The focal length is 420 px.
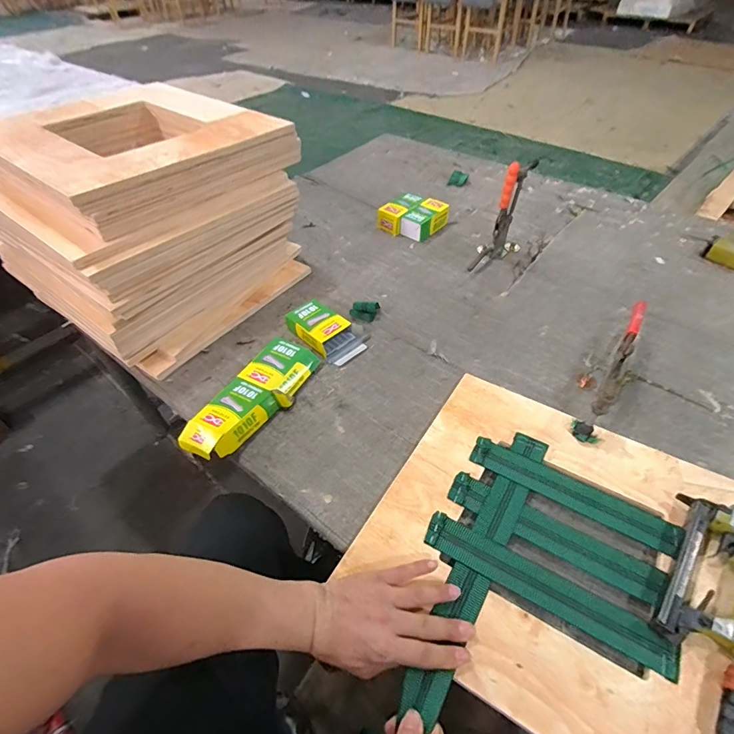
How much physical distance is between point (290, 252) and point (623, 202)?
0.90 m

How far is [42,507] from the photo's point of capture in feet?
3.85

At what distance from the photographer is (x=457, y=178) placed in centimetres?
125.1

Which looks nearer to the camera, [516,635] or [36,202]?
[516,635]

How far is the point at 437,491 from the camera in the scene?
58.2cm

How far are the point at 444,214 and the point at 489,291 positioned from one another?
0.27 m

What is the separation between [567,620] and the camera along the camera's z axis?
485 millimetres

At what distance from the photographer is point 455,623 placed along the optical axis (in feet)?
1.53

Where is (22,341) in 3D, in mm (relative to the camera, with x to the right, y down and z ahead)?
(-1045, -78, 1278)

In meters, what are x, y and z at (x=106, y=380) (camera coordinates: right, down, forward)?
(-0.876, 0.046, 1.420)

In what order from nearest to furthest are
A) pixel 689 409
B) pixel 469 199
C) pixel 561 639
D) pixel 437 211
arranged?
pixel 561 639 → pixel 689 409 → pixel 437 211 → pixel 469 199

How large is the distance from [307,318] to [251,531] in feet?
1.34

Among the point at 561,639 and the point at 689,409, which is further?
the point at 689,409

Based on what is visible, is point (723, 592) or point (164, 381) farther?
point (164, 381)

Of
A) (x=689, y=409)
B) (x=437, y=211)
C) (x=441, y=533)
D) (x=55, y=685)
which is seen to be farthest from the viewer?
(x=437, y=211)

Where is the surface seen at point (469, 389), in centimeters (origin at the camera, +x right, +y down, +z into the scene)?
(17.1, 3.8, 70.0)

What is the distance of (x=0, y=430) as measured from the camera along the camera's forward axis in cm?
140.9

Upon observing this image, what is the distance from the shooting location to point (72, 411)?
1.38 meters

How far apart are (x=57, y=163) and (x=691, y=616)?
3.291ft

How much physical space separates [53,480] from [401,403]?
1137 millimetres

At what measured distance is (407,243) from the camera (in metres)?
1.03

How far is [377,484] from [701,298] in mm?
782

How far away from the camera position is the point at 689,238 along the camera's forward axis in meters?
1.00
